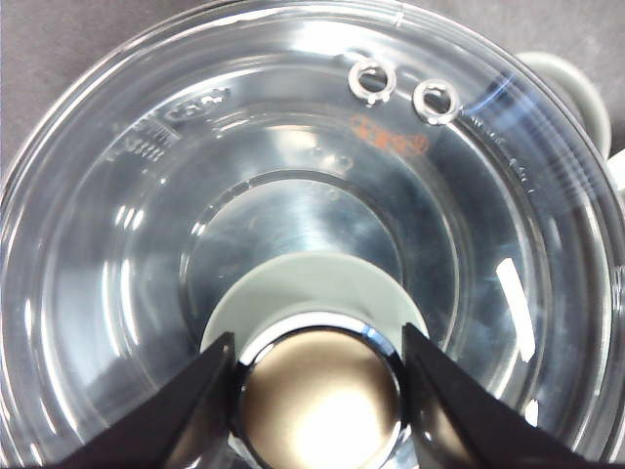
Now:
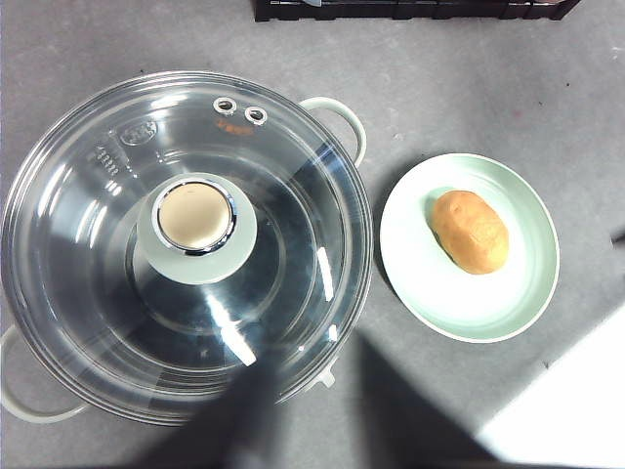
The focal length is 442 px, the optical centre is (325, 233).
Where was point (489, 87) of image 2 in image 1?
out of view
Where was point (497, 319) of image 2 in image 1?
out of view
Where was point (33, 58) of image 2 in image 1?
out of view
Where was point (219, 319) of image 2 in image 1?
hidden
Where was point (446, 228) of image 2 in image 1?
out of view
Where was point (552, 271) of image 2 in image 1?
out of view
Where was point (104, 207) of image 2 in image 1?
[144, 211]
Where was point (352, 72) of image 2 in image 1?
out of view
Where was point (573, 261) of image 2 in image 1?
out of view
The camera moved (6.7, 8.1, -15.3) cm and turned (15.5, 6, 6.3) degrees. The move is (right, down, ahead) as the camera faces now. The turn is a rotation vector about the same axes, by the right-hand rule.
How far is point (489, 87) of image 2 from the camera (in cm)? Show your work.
In image 1: out of view, so can't triangulate
Depth ≈ 55.5 cm
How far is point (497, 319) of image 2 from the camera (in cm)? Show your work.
In image 1: out of view, so can't triangulate
Depth ≈ 47.7 cm
